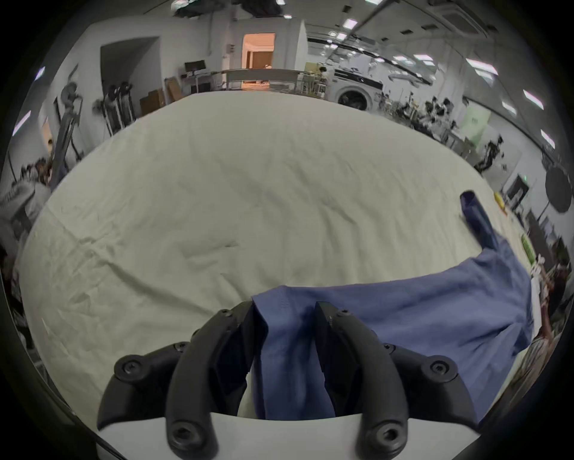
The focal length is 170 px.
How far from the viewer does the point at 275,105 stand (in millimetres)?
441

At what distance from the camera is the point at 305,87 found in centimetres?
458.4

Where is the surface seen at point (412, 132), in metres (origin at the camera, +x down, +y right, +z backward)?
(-0.493, 0.631, -0.605)

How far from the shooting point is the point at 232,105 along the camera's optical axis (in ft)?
1.387

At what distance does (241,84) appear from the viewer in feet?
15.454

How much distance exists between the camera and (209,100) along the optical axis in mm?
490

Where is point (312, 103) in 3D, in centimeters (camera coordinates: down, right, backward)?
(-50.1, 9.9, -54.1)

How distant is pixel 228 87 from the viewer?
4468 mm

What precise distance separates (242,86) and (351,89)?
5.627 m

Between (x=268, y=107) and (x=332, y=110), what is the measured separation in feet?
0.796

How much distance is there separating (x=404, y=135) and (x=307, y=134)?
0.491 m

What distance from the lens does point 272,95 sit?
0.579 meters

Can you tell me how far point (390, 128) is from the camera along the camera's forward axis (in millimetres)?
503

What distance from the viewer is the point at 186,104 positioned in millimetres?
475

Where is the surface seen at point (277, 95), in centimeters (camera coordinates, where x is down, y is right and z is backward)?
(-59.0, -4.5, -59.2)
